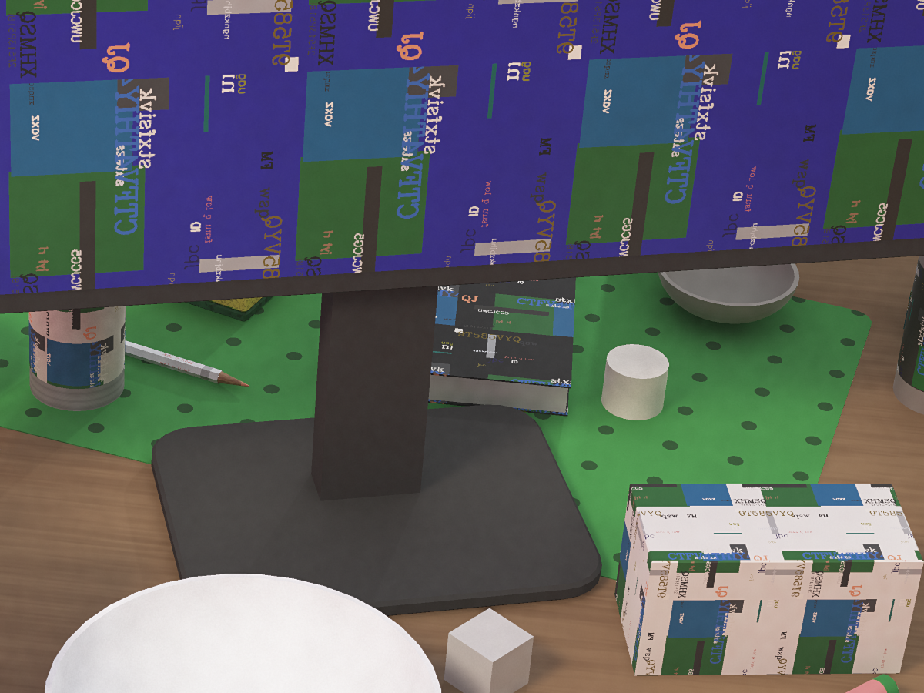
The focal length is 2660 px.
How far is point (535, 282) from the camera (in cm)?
160.6
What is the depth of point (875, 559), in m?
1.311
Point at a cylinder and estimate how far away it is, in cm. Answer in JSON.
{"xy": [634, 382], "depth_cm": 151.2}
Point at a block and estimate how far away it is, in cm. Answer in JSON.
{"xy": [488, 655], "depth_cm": 129.2}
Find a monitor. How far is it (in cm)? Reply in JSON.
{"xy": [419, 199], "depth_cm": 132.0}
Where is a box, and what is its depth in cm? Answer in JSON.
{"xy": [766, 579], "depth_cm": 130.9}
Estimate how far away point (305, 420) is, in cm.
148.3
